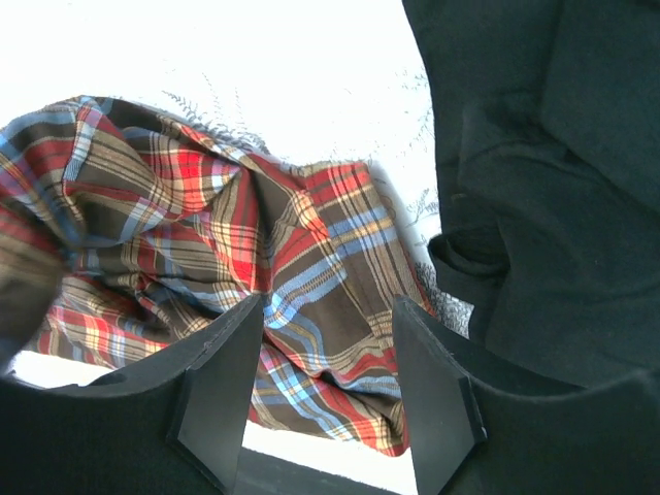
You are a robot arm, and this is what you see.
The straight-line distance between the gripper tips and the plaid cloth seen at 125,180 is 20 centimeters.
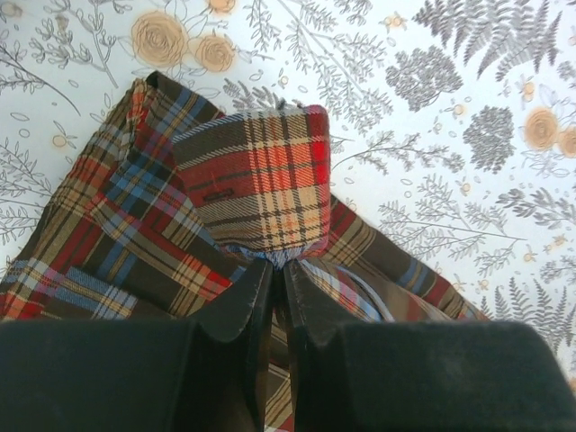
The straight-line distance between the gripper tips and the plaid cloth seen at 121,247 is 16 centimeters.
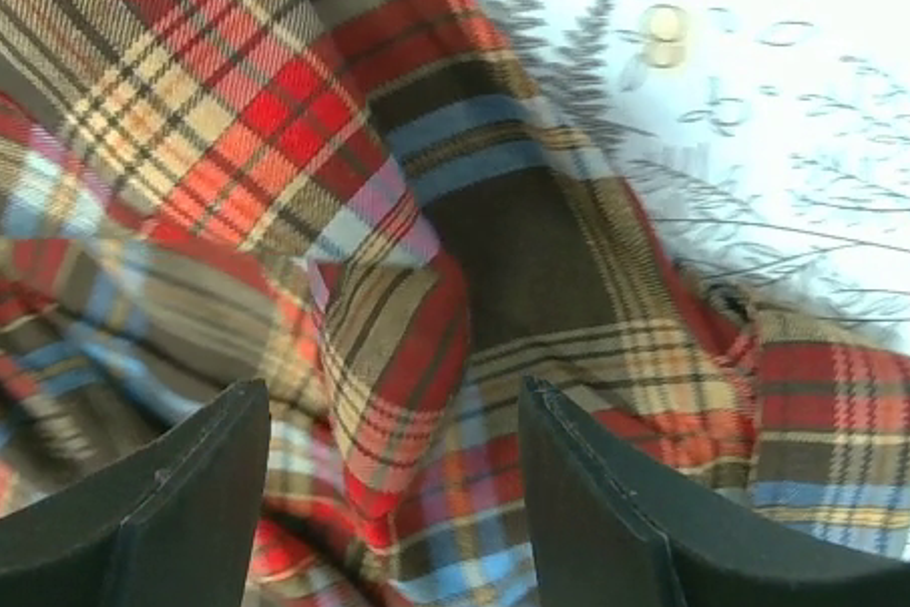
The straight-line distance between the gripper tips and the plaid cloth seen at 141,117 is 8 centimeters.
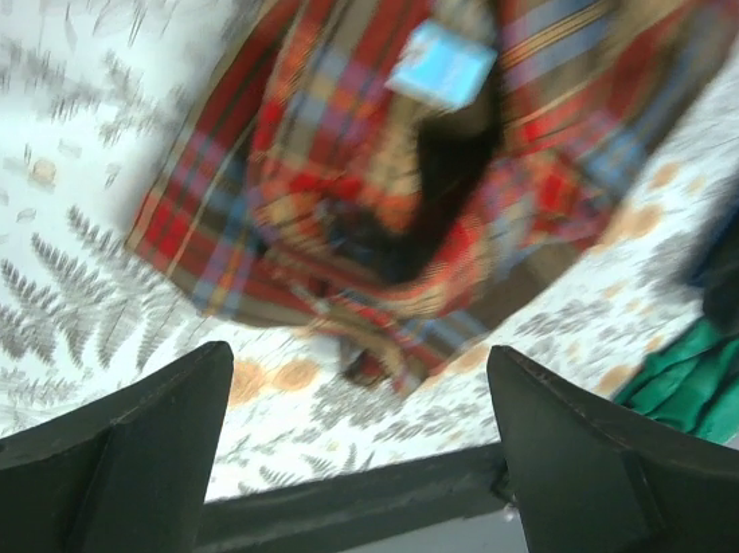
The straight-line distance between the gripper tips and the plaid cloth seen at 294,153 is 7 centimeters.
